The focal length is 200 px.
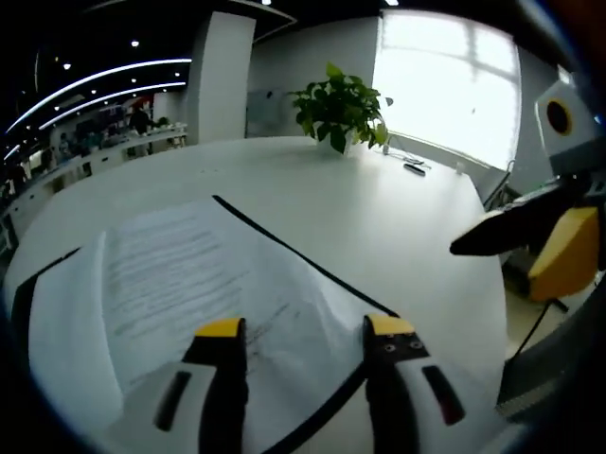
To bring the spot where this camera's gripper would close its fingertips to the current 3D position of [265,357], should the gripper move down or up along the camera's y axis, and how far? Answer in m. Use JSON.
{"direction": "down", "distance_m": 0.019}

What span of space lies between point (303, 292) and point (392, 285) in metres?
0.092

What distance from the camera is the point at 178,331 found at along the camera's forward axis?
101 millimetres

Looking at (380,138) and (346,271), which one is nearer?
(346,271)

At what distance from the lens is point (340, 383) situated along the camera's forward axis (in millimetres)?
84

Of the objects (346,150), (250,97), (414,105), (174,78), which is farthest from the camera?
(174,78)

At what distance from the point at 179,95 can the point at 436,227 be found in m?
7.459

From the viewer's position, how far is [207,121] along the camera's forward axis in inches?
84.55

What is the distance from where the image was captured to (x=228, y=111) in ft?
7.533

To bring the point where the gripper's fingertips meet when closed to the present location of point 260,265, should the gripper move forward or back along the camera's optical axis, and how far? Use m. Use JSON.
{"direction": "forward", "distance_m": 0.054}

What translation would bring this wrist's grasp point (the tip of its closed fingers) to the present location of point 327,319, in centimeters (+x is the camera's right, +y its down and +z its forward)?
(1.1, 0.2, 0.4)

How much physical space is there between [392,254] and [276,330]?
0.161 metres

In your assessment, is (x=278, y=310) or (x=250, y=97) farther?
(x=250, y=97)

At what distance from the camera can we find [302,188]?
37.3 cm

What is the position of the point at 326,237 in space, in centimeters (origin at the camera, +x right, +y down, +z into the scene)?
(2.5, 1.3, 23.6)

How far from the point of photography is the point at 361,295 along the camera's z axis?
6.34 inches

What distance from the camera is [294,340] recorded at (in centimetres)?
10.9

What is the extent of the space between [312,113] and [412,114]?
182.4cm

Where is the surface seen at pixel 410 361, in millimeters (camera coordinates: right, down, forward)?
(41, 53, 57)

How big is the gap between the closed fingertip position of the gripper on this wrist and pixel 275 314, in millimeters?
26

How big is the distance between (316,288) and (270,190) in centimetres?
24.6

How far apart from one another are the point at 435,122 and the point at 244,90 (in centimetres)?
252.8

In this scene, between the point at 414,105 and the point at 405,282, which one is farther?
the point at 414,105

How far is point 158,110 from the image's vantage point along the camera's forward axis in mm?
4205

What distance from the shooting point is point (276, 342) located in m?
0.107

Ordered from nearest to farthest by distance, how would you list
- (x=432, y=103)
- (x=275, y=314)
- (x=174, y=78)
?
(x=275, y=314)
(x=432, y=103)
(x=174, y=78)

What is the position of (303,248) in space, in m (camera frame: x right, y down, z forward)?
(-0.002, 0.023, 0.215)
